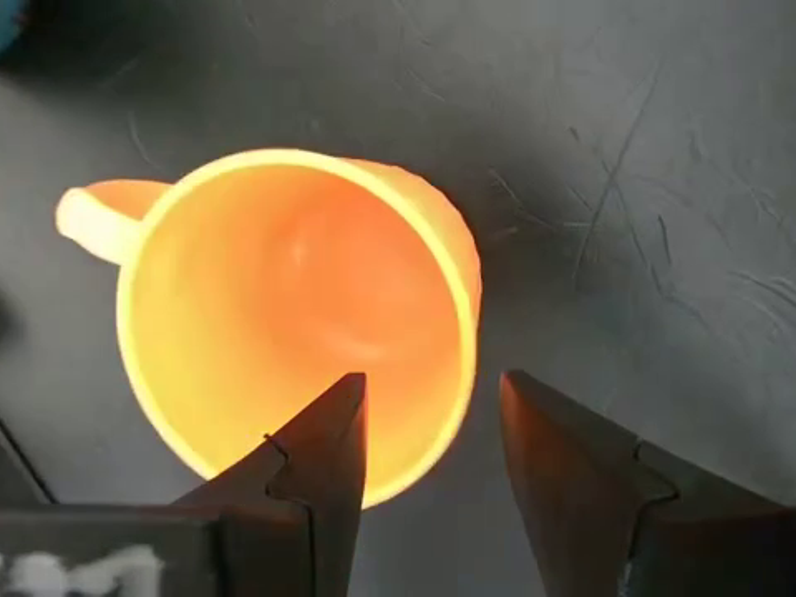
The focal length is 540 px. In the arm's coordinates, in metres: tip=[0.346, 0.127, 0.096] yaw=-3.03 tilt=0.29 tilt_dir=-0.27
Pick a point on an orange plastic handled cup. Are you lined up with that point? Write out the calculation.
Orange plastic handled cup: pixel (299, 315)
Where the gripper would land: (480, 288)
Error right in the image: about -0.058 m
Error up in the image: about -0.007 m
Image right, in the arm's axes = (cos(yaw), sin(yaw)) = (cos(-3.03), sin(-3.03)) = (-0.994, -0.111)
Image up, in the arm's axes = (-sin(yaw), cos(yaw)) = (0.111, -0.994)
Move = error right * image right + error up * image up = -0.058 * (-0.994, -0.111) + (-0.007) * (0.111, -0.994) = (0.057, 0.013) m
Goal = tip + move = (0.346, 0.127) + (0.057, 0.013) = (0.403, 0.140) m
Length of the move = sqrt(0.057^2 + 0.013^2) = 0.058 m
Lined up (within 0.02 m)? 0.058 >= 0.02, so no
